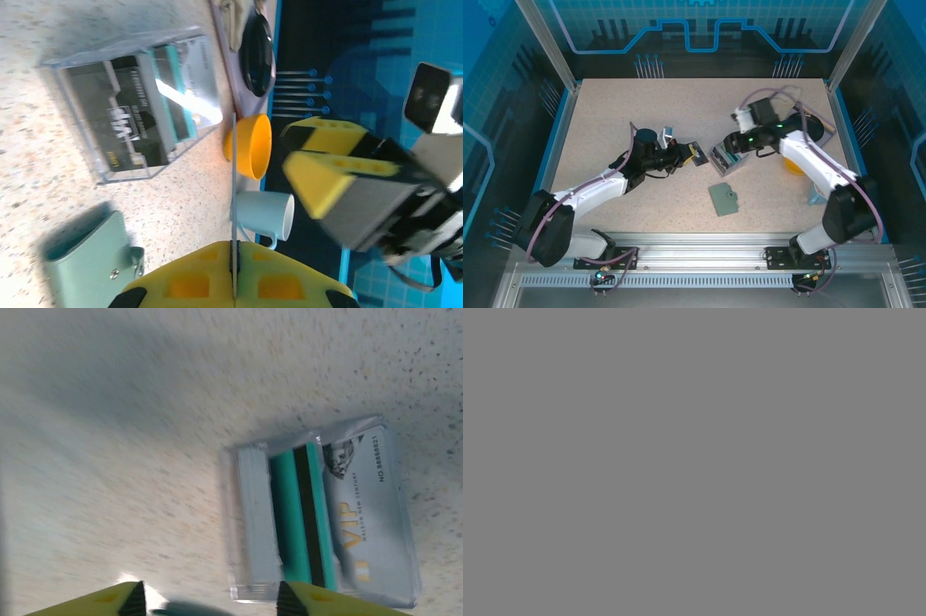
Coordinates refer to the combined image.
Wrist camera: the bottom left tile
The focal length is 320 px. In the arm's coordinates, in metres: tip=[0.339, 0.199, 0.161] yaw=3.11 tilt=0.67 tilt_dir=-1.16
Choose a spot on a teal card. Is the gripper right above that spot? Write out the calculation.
Teal card: pixel (290, 517)
Where the gripper would land: (264, 560)
Error right in the picture ≈ 0.015 m
Error up in the picture ≈ 0.025 m
Picture right, in the arm's axes = (cos(yaw), sin(yaw)) = (cos(3.11), sin(3.11)) = (-1.000, 0.032)
Picture up, in the arm's axes = (-sin(yaw), cos(yaw)) = (-0.032, -1.000)
Move = error right × picture right + error up × picture up = 0.015 × (-1.000, 0.032) + 0.025 × (-0.032, -1.000) = (-0.016, -0.025) m
New position = tip + move = (0.339, 0.199) + (-0.016, -0.025) = (0.323, 0.174) m
Distance to move = √((-0.016)² + (-0.025)²) = 0.030 m
Lined up (within 0.02 m)? 0.030 ≥ 0.02, so no
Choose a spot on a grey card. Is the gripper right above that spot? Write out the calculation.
Grey card: pixel (366, 517)
Where the gripper would land: (264, 560)
Error right in the picture ≈ 0.056 m
Error up in the picture ≈ 0.025 m
Picture right, in the arm's axes = (cos(yaw), sin(yaw)) = (cos(3.11), sin(3.11)) = (-1.000, 0.032)
Picture up, in the arm's axes = (-sin(yaw), cos(yaw)) = (-0.032, -1.000)
Move = error right × picture right + error up × picture up = 0.056 × (-1.000, 0.032) + 0.025 × (-0.032, -1.000) = (-0.057, -0.023) m
New position = tip + move = (0.339, 0.199) + (-0.057, -0.023) = (0.282, 0.176) m
Distance to move = √((-0.057)² + (-0.023)²) = 0.061 m
Lined up (within 0.02 m)? 0.061 ≥ 0.02, so no
